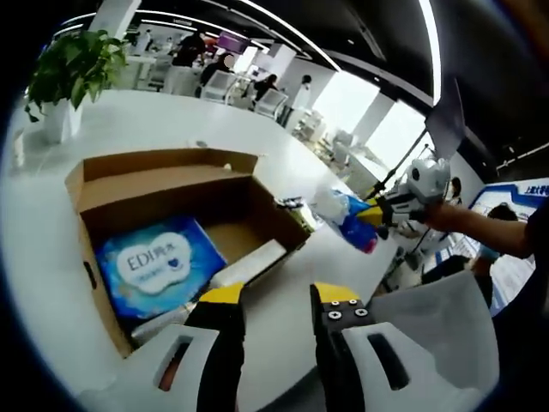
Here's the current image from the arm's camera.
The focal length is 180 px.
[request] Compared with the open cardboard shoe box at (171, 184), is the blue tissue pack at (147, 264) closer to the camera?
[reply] Yes.
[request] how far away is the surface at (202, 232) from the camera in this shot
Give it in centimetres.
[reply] Around 25.7 centimetres.
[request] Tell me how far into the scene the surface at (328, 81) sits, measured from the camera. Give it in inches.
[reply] Around 185.0 inches.
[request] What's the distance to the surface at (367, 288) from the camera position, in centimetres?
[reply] Around 38.9 centimetres.
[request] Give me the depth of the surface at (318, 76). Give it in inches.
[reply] Around 190.9 inches.
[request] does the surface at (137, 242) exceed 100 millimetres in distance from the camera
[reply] Yes.
